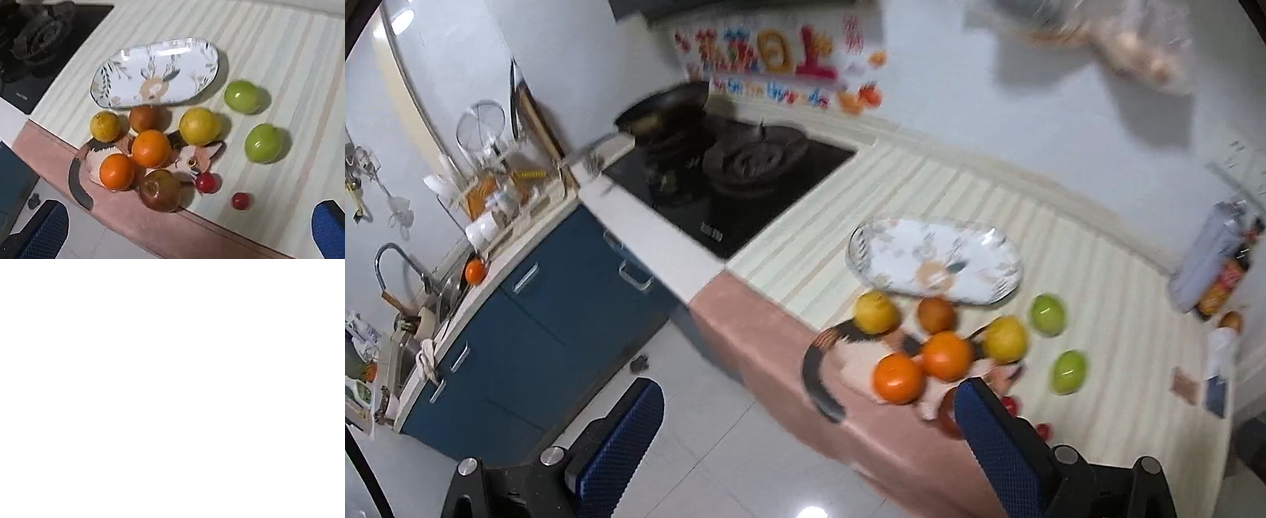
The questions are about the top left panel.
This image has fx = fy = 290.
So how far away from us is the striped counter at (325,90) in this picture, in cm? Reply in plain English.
47.3 cm.

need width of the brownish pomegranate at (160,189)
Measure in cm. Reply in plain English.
I'd put it at 6.6 cm.

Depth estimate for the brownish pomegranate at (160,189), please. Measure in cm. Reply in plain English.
Roughly 41.5 cm.

